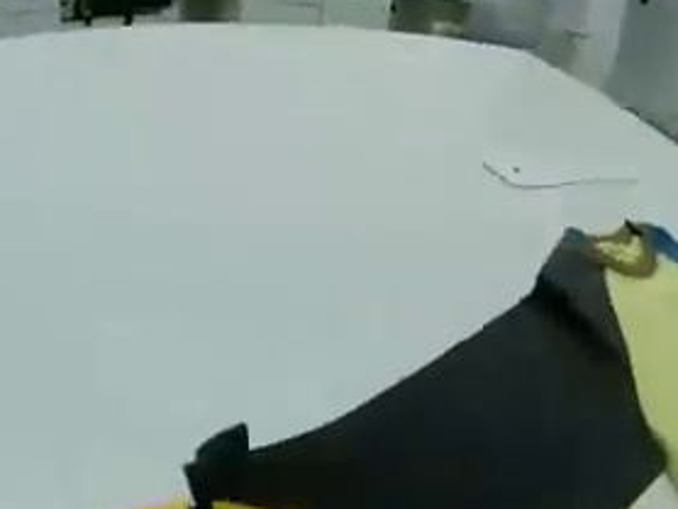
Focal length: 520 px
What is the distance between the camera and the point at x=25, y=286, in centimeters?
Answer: That's 24.7 cm.
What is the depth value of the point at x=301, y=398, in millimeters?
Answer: The depth is 231 mm.
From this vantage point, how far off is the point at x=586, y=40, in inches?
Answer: Depth: 148.1 in.
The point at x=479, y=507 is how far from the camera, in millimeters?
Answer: Close to 201 mm.
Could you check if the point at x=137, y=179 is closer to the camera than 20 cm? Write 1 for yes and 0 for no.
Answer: 0
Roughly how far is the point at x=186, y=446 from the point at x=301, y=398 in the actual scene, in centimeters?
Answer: I'd say 5.9 cm.
